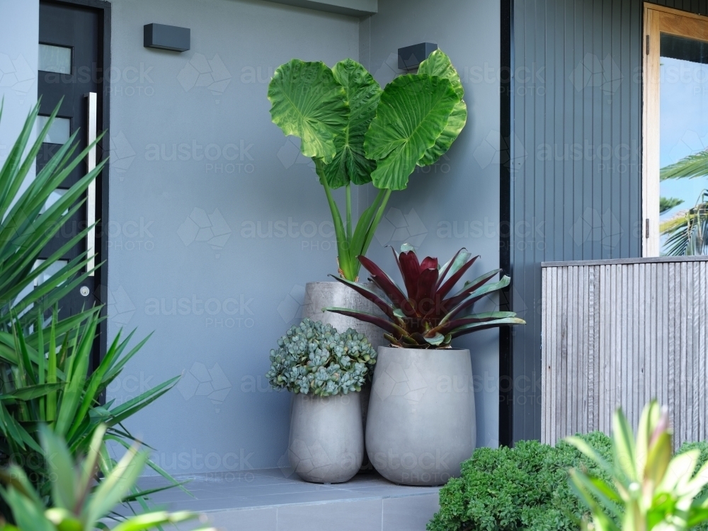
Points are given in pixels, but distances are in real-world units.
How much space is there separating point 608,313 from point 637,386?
0.37 m

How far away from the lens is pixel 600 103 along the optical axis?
471cm

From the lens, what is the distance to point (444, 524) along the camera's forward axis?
363 cm

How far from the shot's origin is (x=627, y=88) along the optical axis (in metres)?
4.83

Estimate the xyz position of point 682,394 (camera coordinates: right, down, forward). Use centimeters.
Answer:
(148, 58, 370)

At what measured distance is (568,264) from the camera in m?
4.18

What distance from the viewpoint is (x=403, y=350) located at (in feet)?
13.7

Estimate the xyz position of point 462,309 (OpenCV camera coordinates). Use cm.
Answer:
(57, 23, 428)

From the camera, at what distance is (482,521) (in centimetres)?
339

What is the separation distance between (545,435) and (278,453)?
5.30 ft

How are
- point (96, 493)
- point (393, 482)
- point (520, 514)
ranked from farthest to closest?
point (393, 482)
point (520, 514)
point (96, 493)

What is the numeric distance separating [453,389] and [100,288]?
1942 mm

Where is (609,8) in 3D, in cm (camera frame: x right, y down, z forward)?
(149, -149, 477)

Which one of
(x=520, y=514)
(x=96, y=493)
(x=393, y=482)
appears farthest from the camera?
(x=393, y=482)

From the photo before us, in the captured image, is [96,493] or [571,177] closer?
[96,493]

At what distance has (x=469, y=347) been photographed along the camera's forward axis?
4566 millimetres

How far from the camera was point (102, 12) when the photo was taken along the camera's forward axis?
175 inches

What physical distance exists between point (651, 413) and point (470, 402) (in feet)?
10.7

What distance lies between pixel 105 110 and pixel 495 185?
215cm

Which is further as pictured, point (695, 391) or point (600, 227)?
point (600, 227)

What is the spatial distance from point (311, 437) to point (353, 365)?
1.38 ft

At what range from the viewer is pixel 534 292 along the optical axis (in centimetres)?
436

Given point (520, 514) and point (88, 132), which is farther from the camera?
point (88, 132)
